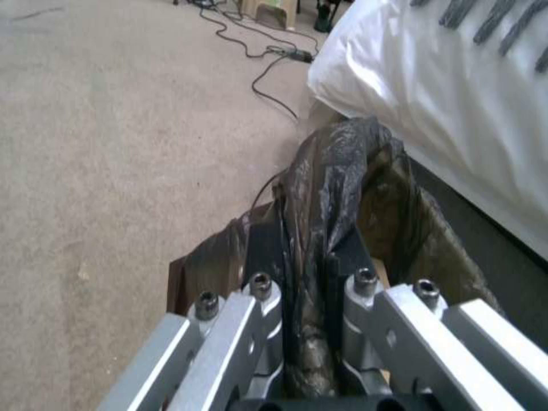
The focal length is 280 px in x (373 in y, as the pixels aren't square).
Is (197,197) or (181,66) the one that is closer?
(197,197)

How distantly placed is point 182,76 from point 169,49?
212mm

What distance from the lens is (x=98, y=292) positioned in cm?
46.2

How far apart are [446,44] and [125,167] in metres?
0.70

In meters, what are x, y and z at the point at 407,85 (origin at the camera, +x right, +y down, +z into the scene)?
(0.272, -0.189, 0.563)

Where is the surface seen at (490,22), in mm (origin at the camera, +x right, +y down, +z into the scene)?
(346, -224, 442)

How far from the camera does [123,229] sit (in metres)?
0.55

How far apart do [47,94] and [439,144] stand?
995 millimetres

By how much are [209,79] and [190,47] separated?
0.27m

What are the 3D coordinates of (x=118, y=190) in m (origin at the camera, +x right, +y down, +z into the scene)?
(-0.342, -0.032, 0.615)

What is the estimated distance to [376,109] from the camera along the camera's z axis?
62.0cm

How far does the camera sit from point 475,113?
0.47 m

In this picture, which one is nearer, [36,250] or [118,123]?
[36,250]

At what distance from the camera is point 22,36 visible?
0.95m

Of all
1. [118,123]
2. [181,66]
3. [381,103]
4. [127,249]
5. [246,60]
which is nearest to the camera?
[127,249]

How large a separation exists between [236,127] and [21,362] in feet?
2.24

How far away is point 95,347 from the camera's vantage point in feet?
1.34

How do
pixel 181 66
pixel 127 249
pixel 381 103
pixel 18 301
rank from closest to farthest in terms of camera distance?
1. pixel 18 301
2. pixel 127 249
3. pixel 381 103
4. pixel 181 66

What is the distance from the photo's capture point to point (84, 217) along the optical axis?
1.800ft

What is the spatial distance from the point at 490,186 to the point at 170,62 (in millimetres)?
1098

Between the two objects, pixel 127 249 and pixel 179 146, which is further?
pixel 179 146

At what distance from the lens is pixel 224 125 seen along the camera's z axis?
905mm

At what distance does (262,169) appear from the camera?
2.626 ft
